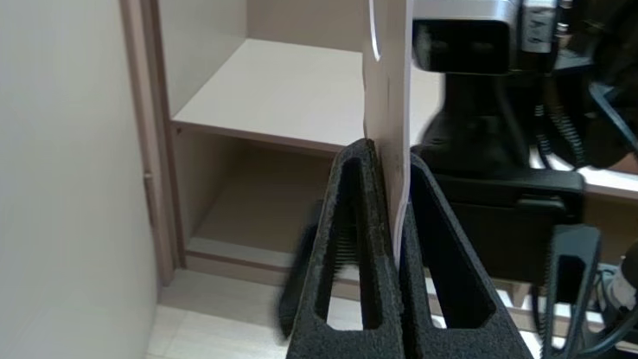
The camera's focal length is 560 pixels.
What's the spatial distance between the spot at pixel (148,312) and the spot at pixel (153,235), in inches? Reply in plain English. The segment joining the spot at pixel (148,312) and the spot at pixel (153,235) has a length of 6.3 inches.
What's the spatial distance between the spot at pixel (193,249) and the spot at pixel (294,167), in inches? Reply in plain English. The segment joining the spot at pixel (193,249) and the spot at pixel (294,167) has a length of 16.4 inches.
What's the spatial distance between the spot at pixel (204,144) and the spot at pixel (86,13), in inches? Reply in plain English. The segment joining the spot at pixel (204,144) and the spot at pixel (86,13) has a length of 21.0 inches.
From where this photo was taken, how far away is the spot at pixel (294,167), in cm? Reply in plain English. From where the picture was taken, the spot at pixel (294,167) is about 161.7 centimeters away.
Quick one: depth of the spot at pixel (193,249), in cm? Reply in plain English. The range from the camera to the spot at pixel (193,249) is 132.5 centimeters.
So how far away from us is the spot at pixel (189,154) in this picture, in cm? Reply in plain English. The spot at pixel (189,154) is at a depth of 125.0 centimeters.
